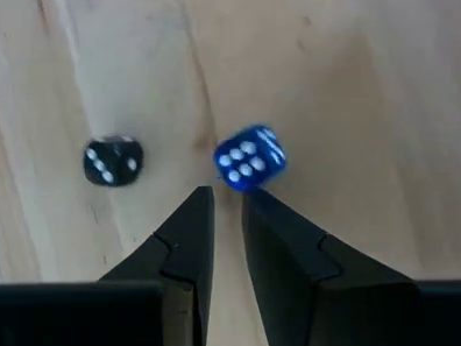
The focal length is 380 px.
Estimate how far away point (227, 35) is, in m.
0.106
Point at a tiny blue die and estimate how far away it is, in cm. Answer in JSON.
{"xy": [248, 156], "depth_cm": 9.9}
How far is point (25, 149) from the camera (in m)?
0.145
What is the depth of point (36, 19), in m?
0.134
